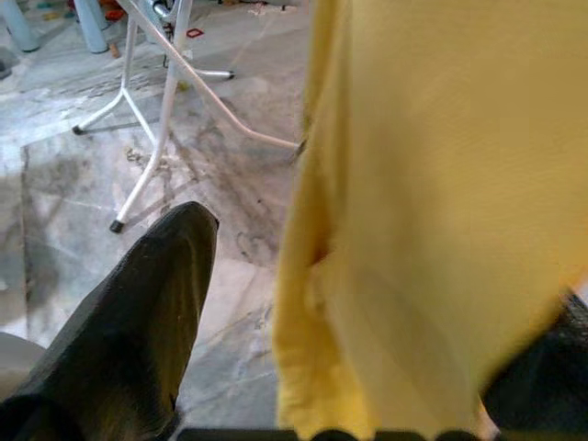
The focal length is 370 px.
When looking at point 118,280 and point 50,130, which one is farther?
point 50,130

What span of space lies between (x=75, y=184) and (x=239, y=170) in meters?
0.481

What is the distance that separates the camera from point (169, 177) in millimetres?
1087

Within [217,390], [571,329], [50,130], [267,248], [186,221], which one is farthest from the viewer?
[50,130]

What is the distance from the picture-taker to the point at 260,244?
3.058ft

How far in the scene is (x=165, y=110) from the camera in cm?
91.6

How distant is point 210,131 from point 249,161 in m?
0.202

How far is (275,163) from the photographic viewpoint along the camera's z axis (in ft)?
3.654

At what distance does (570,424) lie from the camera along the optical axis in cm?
6.2

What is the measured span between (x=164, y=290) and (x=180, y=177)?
1074 mm

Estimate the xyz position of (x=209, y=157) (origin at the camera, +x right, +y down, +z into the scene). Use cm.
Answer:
(-26.5, -18.4, 113.9)

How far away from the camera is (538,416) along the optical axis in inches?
2.65

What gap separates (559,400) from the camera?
0.064 metres

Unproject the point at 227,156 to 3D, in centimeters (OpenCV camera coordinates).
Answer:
(-20.8, -18.6, 113.7)

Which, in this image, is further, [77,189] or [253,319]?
[77,189]

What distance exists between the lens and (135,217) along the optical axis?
0.997 metres

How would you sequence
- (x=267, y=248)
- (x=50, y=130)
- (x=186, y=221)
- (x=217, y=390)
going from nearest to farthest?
1. (x=186, y=221)
2. (x=217, y=390)
3. (x=267, y=248)
4. (x=50, y=130)

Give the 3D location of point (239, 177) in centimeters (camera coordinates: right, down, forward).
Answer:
(-16.2, -11.5, 107.8)

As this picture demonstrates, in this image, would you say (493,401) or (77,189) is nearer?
(493,401)

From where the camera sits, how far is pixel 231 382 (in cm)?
74.4

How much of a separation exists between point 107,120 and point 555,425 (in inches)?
56.82

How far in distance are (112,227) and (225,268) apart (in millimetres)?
323

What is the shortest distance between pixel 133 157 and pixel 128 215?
10.25 inches
